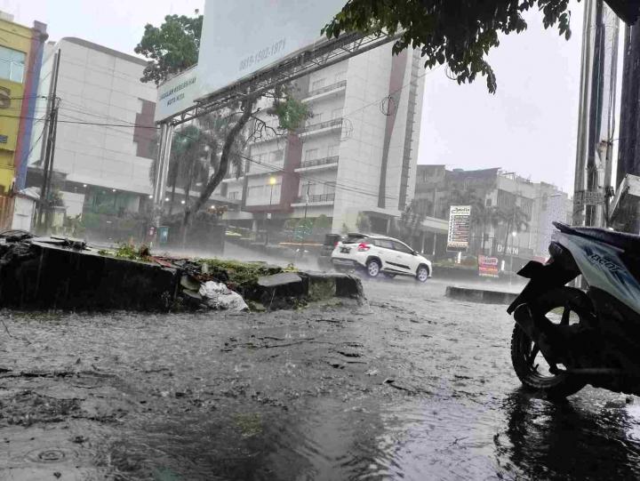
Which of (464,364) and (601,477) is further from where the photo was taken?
(464,364)

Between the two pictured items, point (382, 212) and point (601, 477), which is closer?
point (601, 477)

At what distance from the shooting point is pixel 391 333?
5320mm

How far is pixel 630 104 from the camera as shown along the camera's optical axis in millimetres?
7785

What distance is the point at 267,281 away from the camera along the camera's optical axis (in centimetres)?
680

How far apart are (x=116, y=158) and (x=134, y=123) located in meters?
4.60

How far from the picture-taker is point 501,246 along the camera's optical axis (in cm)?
7681

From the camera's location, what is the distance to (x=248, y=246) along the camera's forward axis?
45.7 m

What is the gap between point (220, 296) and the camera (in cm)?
614

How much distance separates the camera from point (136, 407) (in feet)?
7.48

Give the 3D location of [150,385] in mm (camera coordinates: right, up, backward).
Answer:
(-955, -817, -2684)

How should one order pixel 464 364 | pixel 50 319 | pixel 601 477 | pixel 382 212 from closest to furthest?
pixel 601 477 < pixel 464 364 < pixel 50 319 < pixel 382 212

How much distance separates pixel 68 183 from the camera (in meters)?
45.8

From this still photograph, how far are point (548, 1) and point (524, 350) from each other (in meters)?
2.90

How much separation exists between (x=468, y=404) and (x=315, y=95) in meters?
55.3

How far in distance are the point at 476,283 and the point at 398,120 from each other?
2844cm

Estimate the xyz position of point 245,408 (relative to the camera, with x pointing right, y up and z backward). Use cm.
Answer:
(-37, -85, -240)

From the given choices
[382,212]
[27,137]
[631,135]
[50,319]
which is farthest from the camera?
[382,212]

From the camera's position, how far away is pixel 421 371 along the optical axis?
3561 mm

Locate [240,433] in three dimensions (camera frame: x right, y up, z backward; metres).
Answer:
(-0.34, -0.83, -2.04)

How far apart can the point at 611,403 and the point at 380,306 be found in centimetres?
528

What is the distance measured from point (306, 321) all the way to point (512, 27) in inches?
146

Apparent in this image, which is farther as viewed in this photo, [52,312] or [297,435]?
[52,312]
